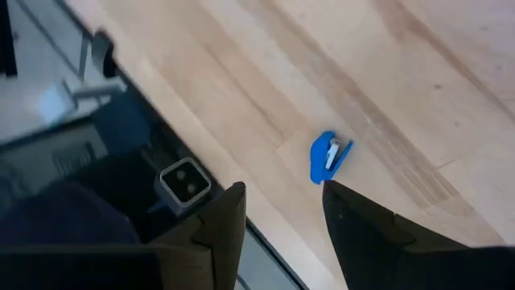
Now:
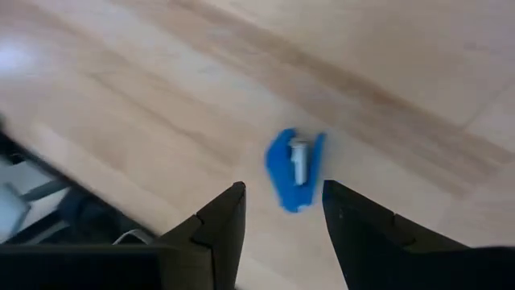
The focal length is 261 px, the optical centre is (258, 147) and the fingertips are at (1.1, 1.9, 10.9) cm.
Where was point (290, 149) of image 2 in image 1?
[330, 144]
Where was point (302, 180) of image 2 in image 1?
[329, 167]
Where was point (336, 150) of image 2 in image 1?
[357, 154]
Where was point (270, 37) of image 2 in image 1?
[341, 72]
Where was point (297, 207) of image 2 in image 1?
[320, 181]
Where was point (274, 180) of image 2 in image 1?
[311, 161]
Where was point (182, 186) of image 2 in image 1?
[240, 140]
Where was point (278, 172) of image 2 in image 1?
[316, 157]
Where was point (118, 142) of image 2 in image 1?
[204, 94]
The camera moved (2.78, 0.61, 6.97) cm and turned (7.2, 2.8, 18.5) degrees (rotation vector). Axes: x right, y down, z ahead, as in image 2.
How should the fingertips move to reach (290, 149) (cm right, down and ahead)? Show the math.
In image 1: (330, 144)
Lens distortion: small
Without the rotation = (330, 144) rotated by (-7.2, -2.8, -18.5) degrees = (317, 156)
Shift in x = 317 - 290 = 27 px
Pixels from centre = 317 - 258 = 59 px
Depth = (focal length × move right - pixels from centre × move ahead) / shift = (261 × 2.78 - 59 × 6.97) / 27 = (725.58 - 411.23) / 27 = 314.35 / 27 = 11.6 cm
Right of the camera = (x - centre x) × depth / focal length = (290 - 258) × 11.6 / 261 = 1.4 cm
Down from the camera = (y - centre y) × depth / focal length = (149 - 147) × 11.6 / 261 = 0.1 cm
Offset = (right, down, depth) - fingertips = (1.4, 0.1, 11.6) - (1.1, 1.9, 10.9) = (0.3, -1.8, 0.7) cm
Between the fingers? maybe
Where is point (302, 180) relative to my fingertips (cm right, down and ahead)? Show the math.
In image 1: (329, 167)
Lens distortion: small
Without the rotation = (329, 167) rotated by (-7.2, -2.8, -18.5) degrees = (324, 178)
Shift in x = 324 - 302 = 22 px
Pixels from centre = 324 - 258 = 66 px
Depth = (focal length × move right - pixels from centre × move ahead) / shift = (261 × 2.78 - 66 × 6.97) / 22 = (725.58 - 460.02) / 22 = 265.56 / 22 = 12.1 cm
Right of the camera = (x - centre x) × depth / focal length = (302 - 258) × 12.1 / 261 = 2.0 cm
Down from the camera = (y - centre y) × depth / focal length = (180 - 147) × 12.1 / 261 = 1.5 cm
Offset = (right, down, depth) - fingertips = (2.0, 1.5, 12.1) - (1.1, 1.9, 10.9) = (0.9, -0.4, 1.2) cm
Between the fingers? maybe
